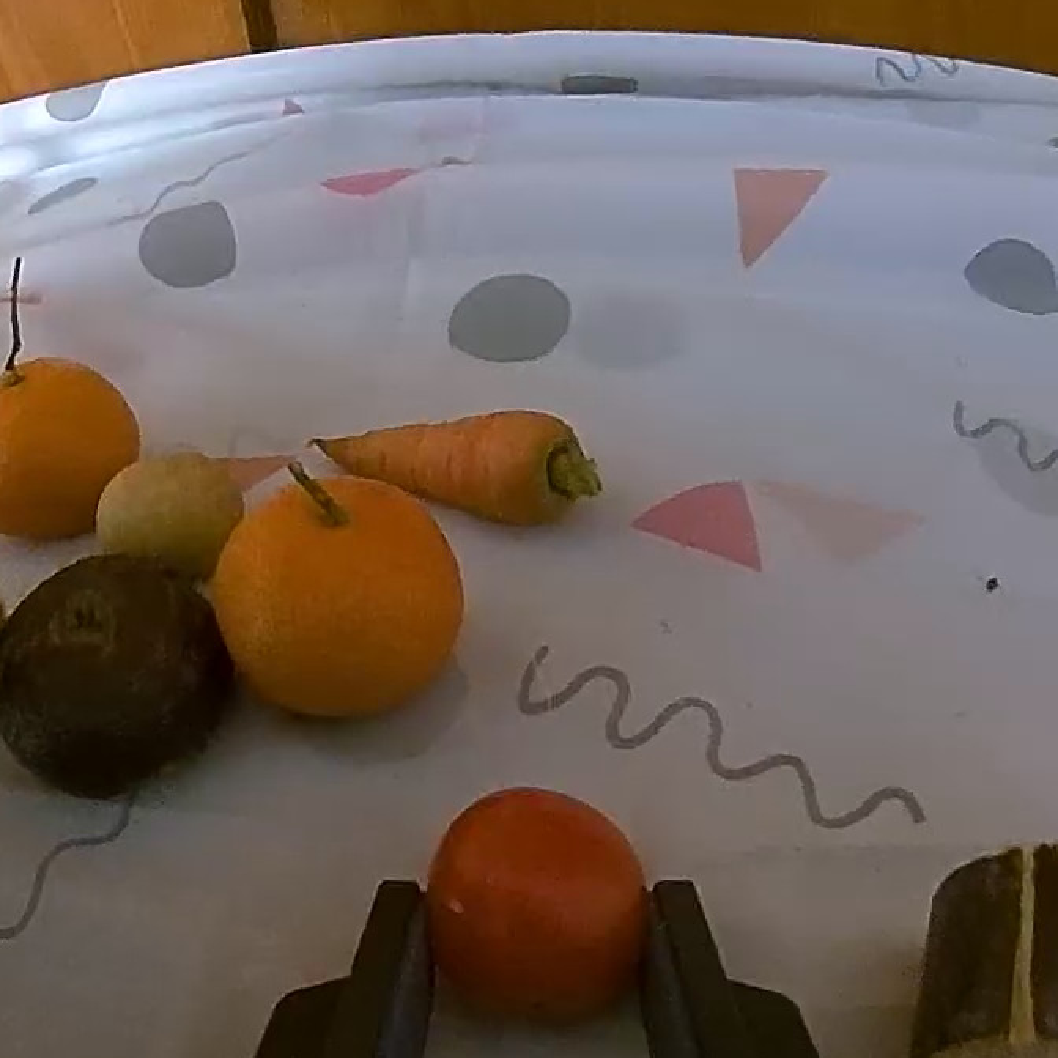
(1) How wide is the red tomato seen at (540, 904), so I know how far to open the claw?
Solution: Approximately 2.7 centimeters.
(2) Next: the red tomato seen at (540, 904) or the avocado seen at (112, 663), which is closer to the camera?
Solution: The red tomato.
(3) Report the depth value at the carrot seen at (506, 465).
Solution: Approximately 17.2 centimeters.
